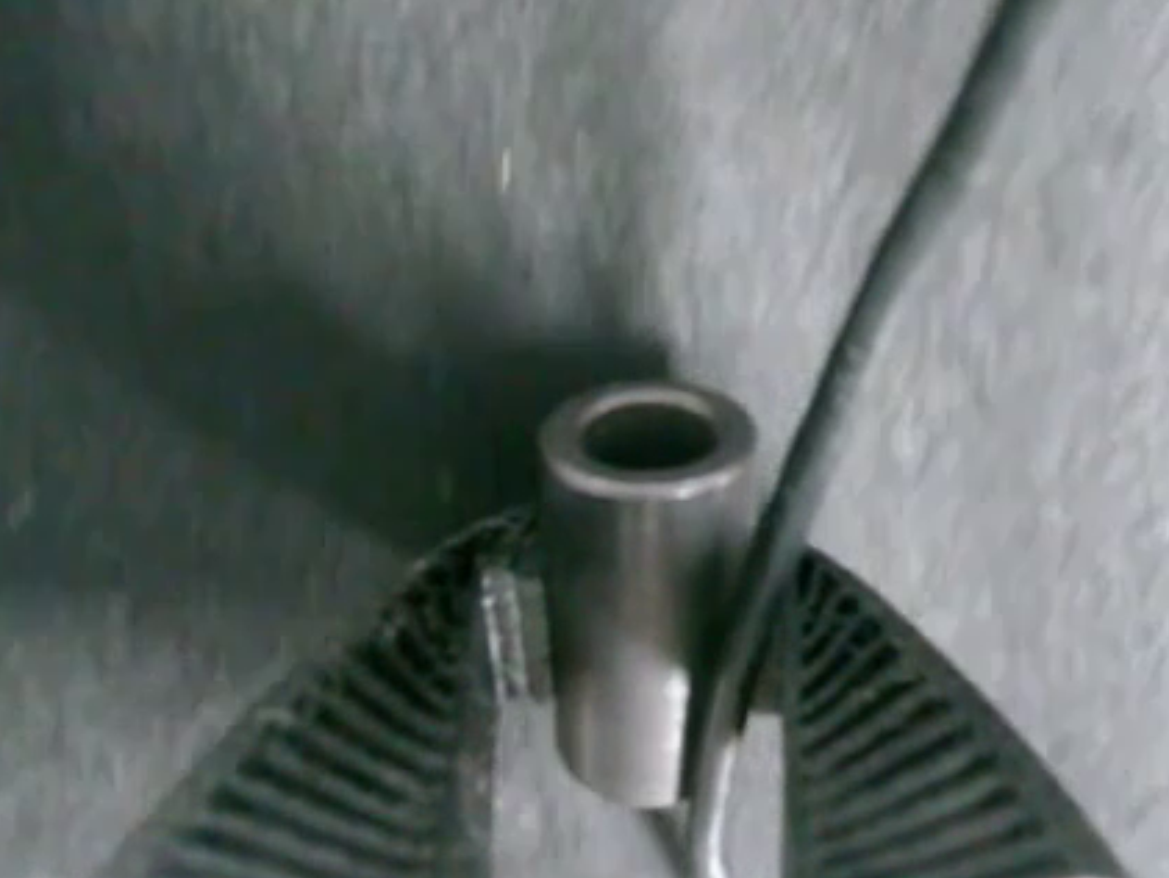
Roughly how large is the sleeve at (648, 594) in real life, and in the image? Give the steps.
Physical size ~ 4.1 cm
Opposite edges: (648, 382), (648, 809)
Size in pixels = 809 - 382 = 427 px
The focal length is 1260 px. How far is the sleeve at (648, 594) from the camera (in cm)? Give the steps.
Distance from the camera = focal length * physical size / size in pixels = 1260 * 4.1 / 427 = 12.1 cm
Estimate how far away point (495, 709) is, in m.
0.114
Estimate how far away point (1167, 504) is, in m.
0.133
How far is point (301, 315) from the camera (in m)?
0.126
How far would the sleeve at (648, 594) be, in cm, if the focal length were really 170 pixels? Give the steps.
Distance from the camera = focal length * physical size / size in pixels = 170 * 4.1 / 427 = 1.6 cm
